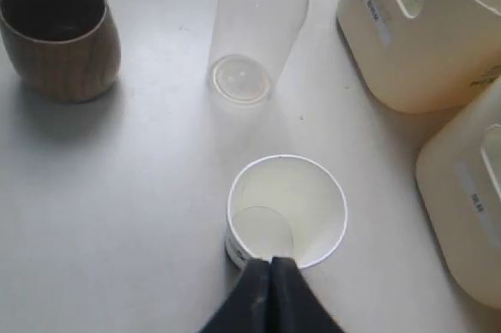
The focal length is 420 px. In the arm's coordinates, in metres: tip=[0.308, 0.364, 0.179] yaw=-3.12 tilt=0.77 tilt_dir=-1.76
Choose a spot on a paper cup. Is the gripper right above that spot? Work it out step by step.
Paper cup: at (286, 212)
Where the gripper would land: (211, 323)
Gap right in the picture ≈ 0.052 m
Gap up in the picture ≈ 0.081 m
Picture right, in the arm's axes = (cos(yaw), sin(yaw)) = (cos(-3.12), sin(-3.12)) = (-1.000, -0.022)
Picture up, in the arm's axes = (-sin(yaw), cos(yaw)) = (0.022, -1.000)
Move = gap right × picture right + gap up × picture up = 0.052 × (-1.000, -0.022) + 0.081 × (0.022, -1.000) = (-0.050, -0.082) m
Target = tip + move = (0.308, 0.364) + (-0.050, -0.082) = (0.258, 0.282) m
Length of the move = √((-0.050)² + (-0.082)²) = 0.096 m
Lined up (within 0.02 m)? 0.096 ≥ 0.02, so no
